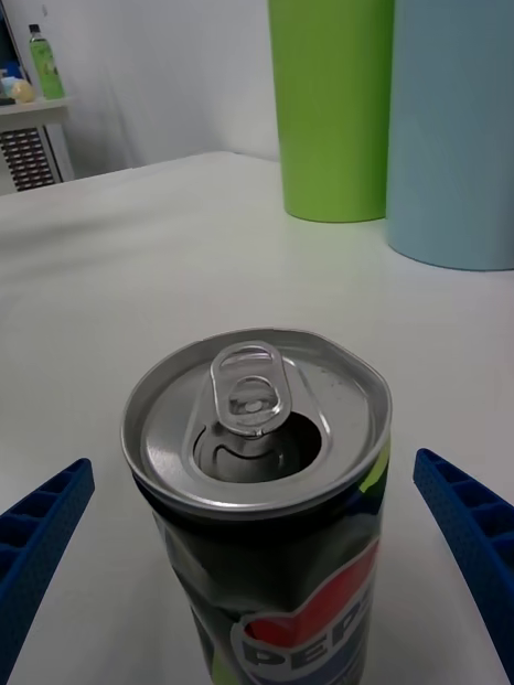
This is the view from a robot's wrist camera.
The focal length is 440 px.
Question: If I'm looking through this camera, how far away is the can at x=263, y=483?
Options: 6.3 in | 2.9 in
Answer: 2.9 in

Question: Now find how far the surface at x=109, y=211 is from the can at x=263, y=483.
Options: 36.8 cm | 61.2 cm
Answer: 61.2 cm

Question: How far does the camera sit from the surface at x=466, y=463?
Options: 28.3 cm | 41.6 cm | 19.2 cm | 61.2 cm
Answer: 19.2 cm

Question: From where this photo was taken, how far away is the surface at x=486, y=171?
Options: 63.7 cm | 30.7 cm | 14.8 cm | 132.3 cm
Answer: 30.7 cm

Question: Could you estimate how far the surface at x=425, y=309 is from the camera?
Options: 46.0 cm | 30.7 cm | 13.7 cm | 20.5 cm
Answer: 30.7 cm

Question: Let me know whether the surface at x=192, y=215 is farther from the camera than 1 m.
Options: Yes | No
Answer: No

